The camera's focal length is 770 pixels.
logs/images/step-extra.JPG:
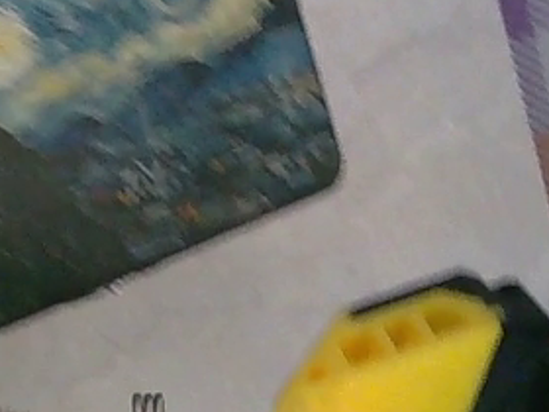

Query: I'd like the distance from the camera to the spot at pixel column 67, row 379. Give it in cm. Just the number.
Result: 34.3
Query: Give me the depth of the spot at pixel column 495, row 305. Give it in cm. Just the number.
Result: 21.8
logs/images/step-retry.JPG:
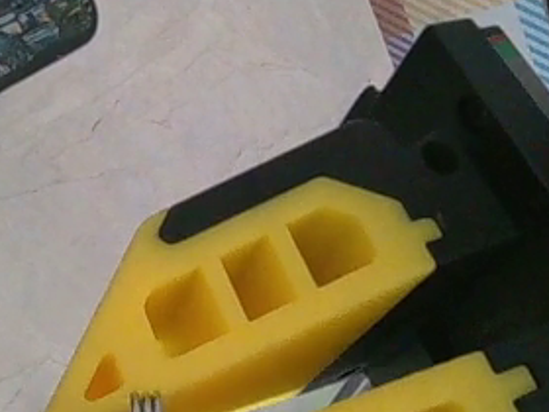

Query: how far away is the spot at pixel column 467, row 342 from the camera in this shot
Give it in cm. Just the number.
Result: 14.2
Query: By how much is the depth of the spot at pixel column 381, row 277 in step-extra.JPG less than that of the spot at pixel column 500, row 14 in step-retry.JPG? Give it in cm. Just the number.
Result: 15.5
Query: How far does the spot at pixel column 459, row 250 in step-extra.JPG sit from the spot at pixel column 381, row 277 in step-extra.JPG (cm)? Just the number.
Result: 9.5
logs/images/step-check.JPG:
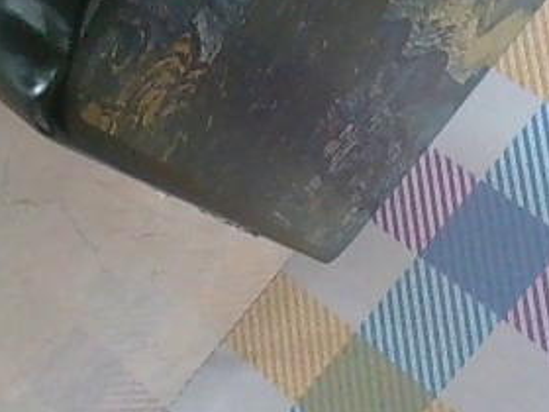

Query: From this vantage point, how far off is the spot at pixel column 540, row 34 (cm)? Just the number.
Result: 74.5
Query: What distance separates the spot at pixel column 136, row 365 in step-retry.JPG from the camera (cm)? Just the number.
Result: 10.6
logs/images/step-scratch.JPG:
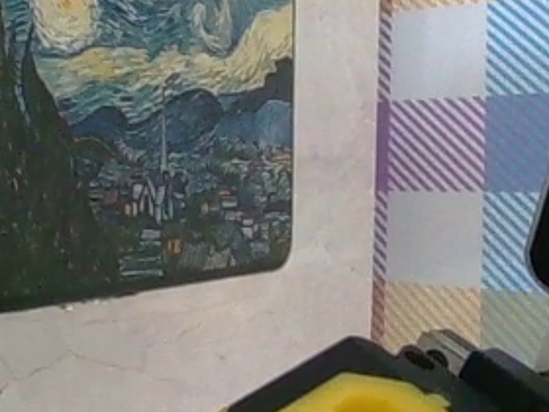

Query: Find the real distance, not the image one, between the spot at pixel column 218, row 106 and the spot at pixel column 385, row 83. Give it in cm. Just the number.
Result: 51.9
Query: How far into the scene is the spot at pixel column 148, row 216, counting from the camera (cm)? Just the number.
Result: 25.8
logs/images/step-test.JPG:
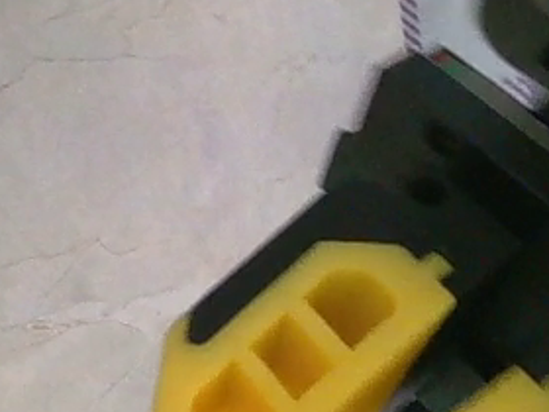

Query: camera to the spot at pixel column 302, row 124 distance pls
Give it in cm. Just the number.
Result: 51.1
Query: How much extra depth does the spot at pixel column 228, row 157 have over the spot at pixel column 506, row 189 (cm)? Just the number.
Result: 30.8
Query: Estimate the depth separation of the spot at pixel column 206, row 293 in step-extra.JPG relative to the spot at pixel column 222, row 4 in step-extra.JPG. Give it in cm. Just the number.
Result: 8.9
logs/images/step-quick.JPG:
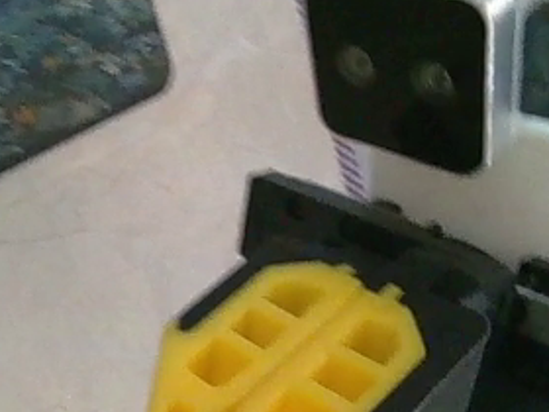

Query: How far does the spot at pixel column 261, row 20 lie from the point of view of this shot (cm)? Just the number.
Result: 60.3
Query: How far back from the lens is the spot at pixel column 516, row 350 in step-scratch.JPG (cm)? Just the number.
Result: 73.5
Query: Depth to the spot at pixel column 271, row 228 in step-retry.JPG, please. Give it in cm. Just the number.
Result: 11.4
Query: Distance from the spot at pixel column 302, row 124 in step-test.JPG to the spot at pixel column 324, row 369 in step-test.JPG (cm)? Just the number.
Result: 40.3
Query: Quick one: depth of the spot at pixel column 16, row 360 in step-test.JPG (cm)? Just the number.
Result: 30.2
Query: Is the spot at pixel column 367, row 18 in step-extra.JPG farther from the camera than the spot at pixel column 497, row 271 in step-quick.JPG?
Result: yes
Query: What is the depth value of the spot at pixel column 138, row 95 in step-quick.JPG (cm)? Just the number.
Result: 30.4
